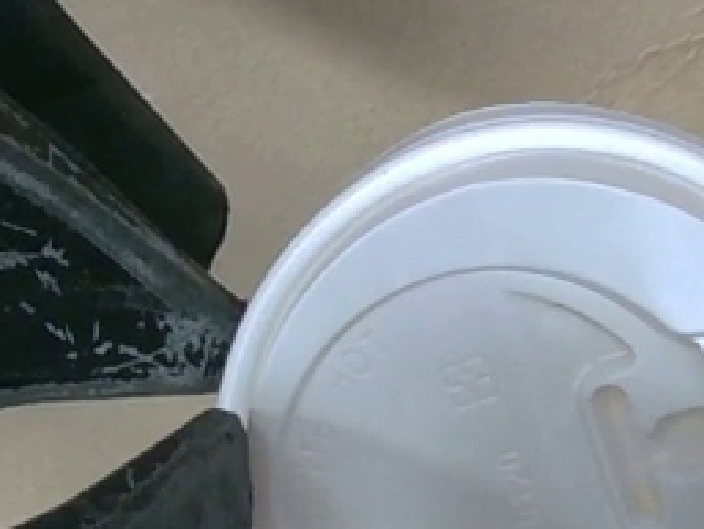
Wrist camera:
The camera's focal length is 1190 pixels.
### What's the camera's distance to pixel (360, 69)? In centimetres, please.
26.2

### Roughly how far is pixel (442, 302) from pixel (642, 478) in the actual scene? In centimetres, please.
3.3

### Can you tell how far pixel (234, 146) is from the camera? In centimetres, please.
27.1

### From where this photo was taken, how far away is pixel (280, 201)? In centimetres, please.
27.1

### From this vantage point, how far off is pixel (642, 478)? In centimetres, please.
14.3

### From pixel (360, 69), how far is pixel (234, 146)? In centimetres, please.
3.3

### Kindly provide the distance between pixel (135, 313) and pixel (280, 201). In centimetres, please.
11.5

